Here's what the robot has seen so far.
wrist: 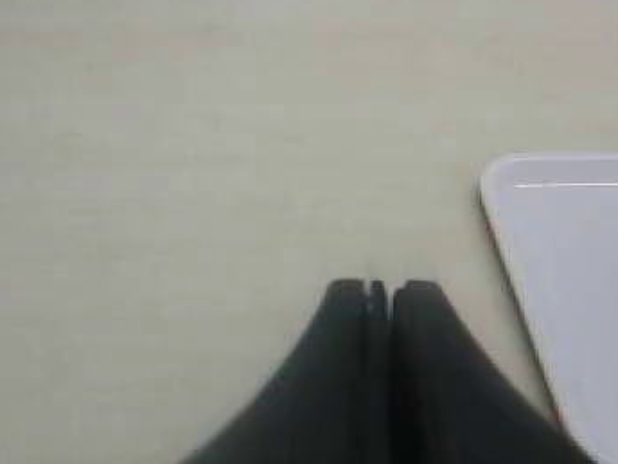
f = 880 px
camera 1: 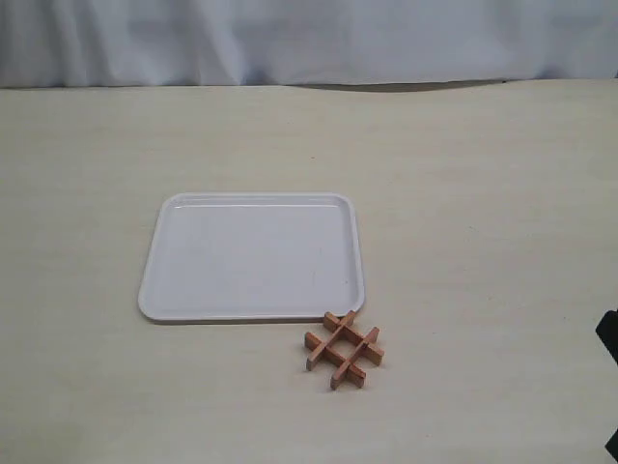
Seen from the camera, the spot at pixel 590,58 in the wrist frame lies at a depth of 0.55 metres.
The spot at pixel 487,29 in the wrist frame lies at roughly 0.58 metres from the camera.
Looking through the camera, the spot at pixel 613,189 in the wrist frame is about 0.44 metres away.
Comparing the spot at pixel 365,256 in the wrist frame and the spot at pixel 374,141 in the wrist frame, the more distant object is the spot at pixel 374,141 in the wrist frame.
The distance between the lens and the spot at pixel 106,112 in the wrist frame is 0.49 metres.
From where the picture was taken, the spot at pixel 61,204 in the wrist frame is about 0.43 metres away.
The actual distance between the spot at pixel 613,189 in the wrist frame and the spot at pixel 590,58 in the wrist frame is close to 0.14 metres.
